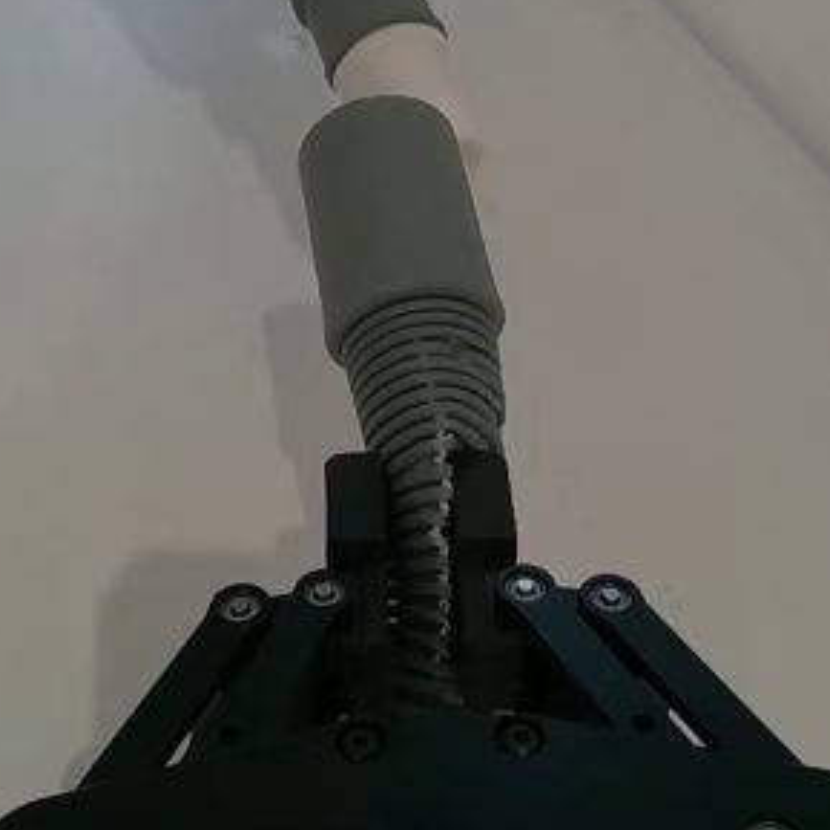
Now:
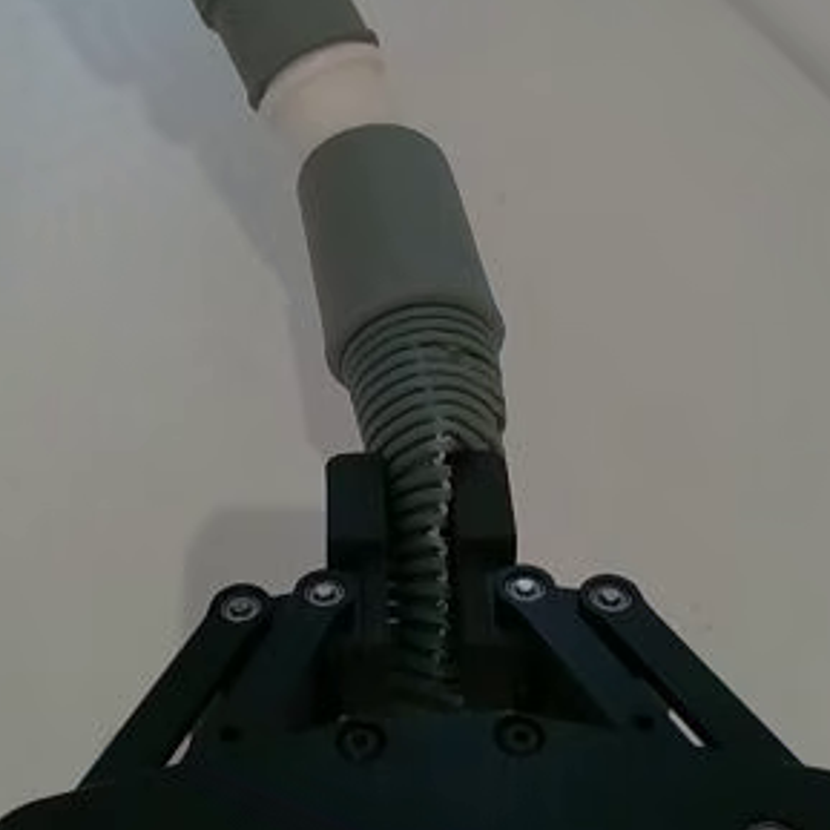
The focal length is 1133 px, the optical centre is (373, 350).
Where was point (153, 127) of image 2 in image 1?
[162, 136]
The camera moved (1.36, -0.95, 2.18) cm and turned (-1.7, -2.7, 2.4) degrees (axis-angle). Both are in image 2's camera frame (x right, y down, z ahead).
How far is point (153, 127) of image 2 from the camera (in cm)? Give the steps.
Same point in image 1: (162, 136)
Lens distortion: small
With the camera's turn undone = (162, 136) rotated by (1.7, 2.7, -2.4) degrees = (206, 111)
Parallax in x = 206 - 153 = 53 px
Pixels from centre = 206 - 373 = -167 px
Depth = (focal length * move right - pixels from centre * move ahead) / parallax = (1133 * 1.36 - (-167) * 2.18) / 53 = (1540.88 - (-364.06)) / 53 = 1904.94 / 53 = 35.9 cm
